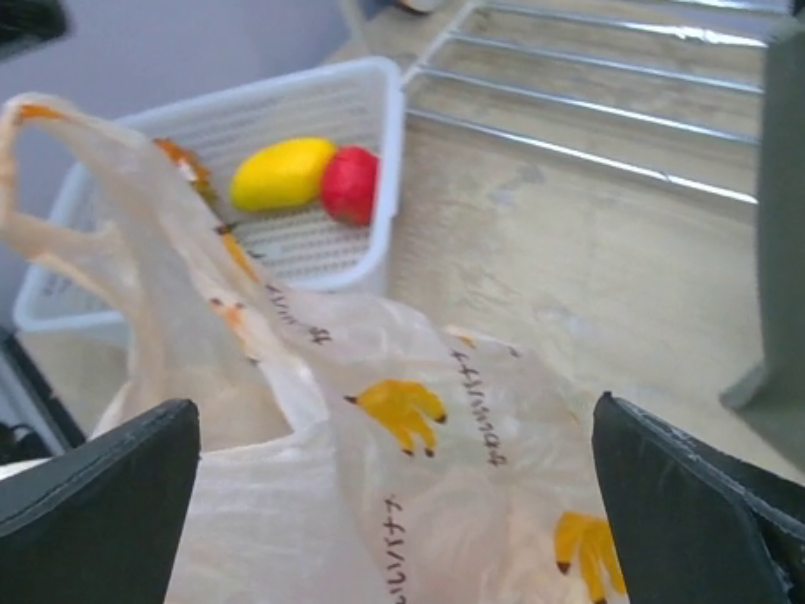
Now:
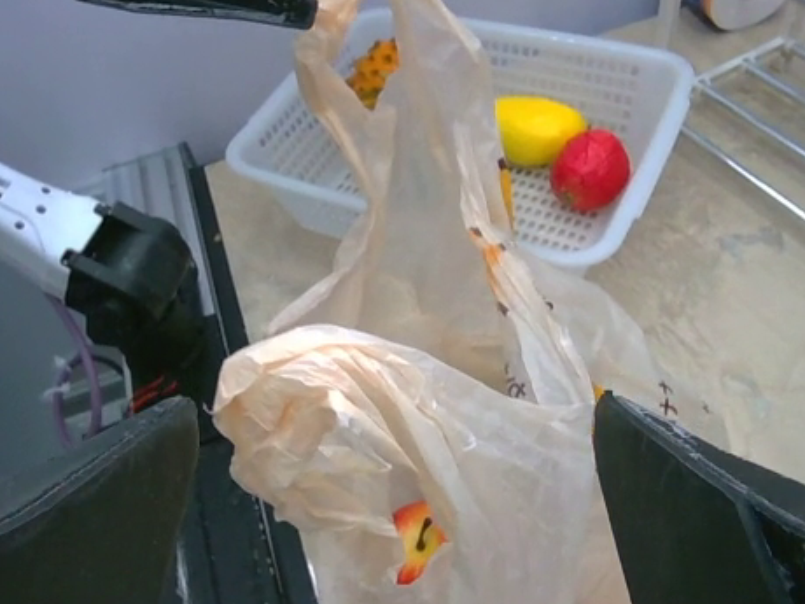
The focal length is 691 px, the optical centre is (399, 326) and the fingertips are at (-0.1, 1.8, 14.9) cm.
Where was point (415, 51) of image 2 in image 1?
[108, 163]
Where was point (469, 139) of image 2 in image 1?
[179, 222]
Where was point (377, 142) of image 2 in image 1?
[115, 256]
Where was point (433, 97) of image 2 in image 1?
[143, 196]
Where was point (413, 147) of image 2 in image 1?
[152, 246]
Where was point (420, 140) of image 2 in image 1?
[154, 237]
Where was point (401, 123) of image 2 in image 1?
[127, 230]
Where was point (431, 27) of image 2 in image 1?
[101, 140]
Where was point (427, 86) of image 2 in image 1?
[134, 189]
